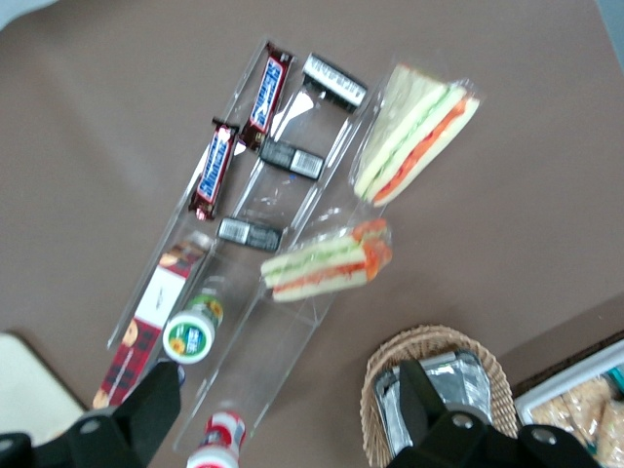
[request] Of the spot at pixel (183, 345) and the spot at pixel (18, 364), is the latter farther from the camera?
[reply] yes
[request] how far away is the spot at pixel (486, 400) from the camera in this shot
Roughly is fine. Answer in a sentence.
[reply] Relative to the camera, the spot at pixel (486, 400) sits at a depth of 21 inches.
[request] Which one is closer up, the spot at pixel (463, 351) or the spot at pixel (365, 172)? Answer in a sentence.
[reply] Between the spot at pixel (365, 172) and the spot at pixel (463, 351), the nearer to the camera turns out to be the spot at pixel (365, 172).
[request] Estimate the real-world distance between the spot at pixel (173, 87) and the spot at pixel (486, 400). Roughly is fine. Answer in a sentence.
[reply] The spot at pixel (486, 400) lies at a distance from the spot at pixel (173, 87) of about 25 inches.
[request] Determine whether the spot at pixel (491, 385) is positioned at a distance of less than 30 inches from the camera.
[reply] yes
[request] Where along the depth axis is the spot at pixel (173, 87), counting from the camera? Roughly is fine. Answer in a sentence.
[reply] Relative to the camera, the spot at pixel (173, 87) sits at a depth of 21 inches.
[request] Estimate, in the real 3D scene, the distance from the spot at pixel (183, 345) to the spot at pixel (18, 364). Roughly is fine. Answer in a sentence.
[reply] Between the spot at pixel (183, 345) and the spot at pixel (18, 364), the distance is 15 inches.
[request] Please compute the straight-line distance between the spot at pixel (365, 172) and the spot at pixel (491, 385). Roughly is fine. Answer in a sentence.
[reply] The spot at pixel (365, 172) and the spot at pixel (491, 385) sit about 16 inches from each other.
